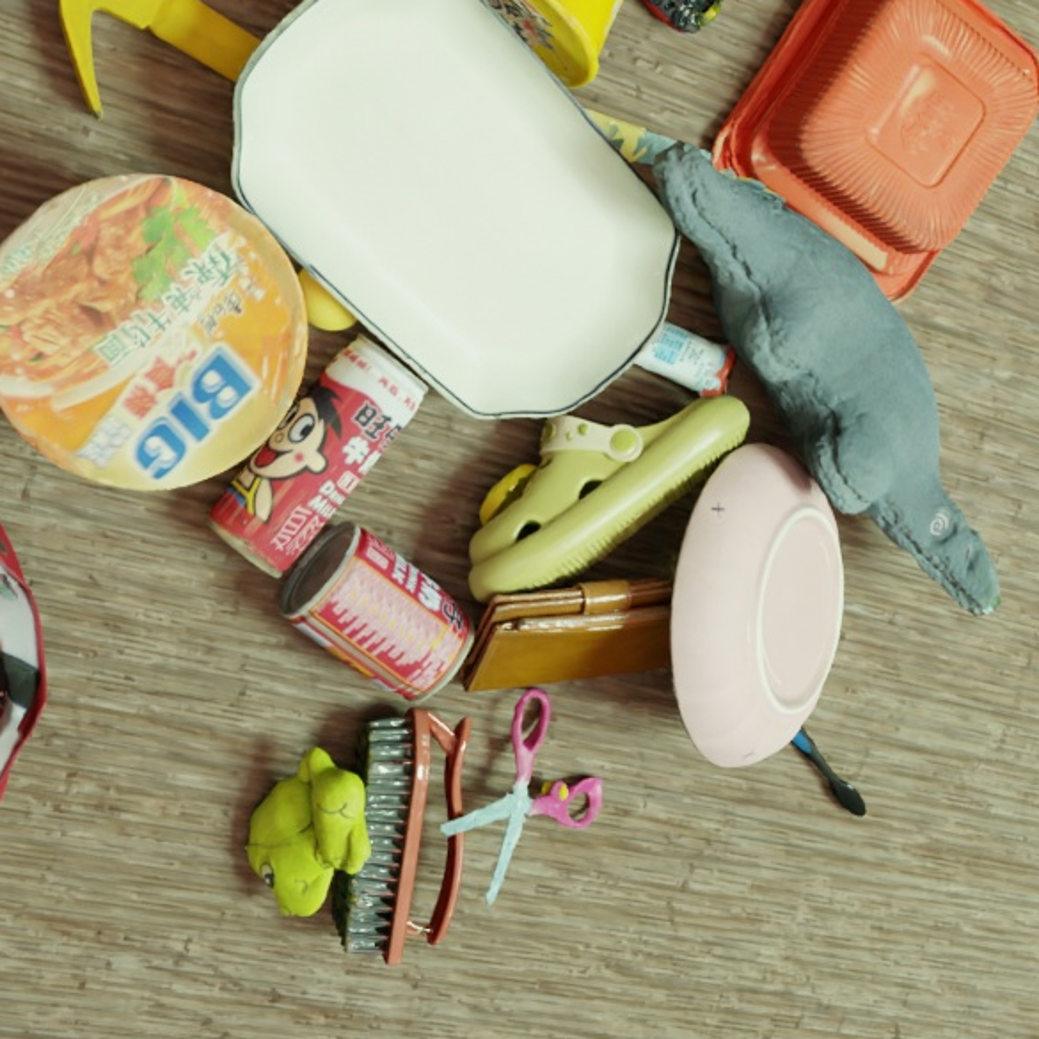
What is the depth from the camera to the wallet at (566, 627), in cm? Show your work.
Opposite edges: (464, 662), (669, 636)
Physical size across the line of sight ≈ 12.0 cm
Apparent size = sqrt((669 - 464)^2 + (662 - 636)^2) = 207 px
Focal length ≈ 1630 px
Distance from the camera = focal length * physical size / apparent size = 1630 * 12.0 / 207 = 94.5 cm
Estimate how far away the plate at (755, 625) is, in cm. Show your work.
Opposite edges: (749, 443), (747, 766)
Physical size across the line of sight ≈ 19.0 cm
Apparent size = sqrt((749 - 747)^2 + (766 - 443)^2) = 323 px
Distance from the camera = focal length * physical size / apparent size = 1630 * 19.0 / 323 = 95.9 cm
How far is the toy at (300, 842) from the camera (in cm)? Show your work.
Opposite edges: (362, 780), (264, 880)
Physical size across the line of sight ≈ 8.0 cm
Apparent size = sqrt((362 - 264)^2 + (880 - 780)^2) = 140 px
Distance from the camera = focal length * physical size / apparent size = 1630 * 8.0 / 140 = 93.1 cm
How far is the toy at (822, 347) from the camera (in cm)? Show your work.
Opposite edges: (702, 150), (983, 613)
Physical size across the line of sight ≈ 31.4 cm
Apparent size = sqrt((983 - 702)^2 + (613 - 150)^2) = 542 px
Distance from the camera = focal length * physical size / apparent size = 1630 * 31.4 / 542 = 94.4 cm
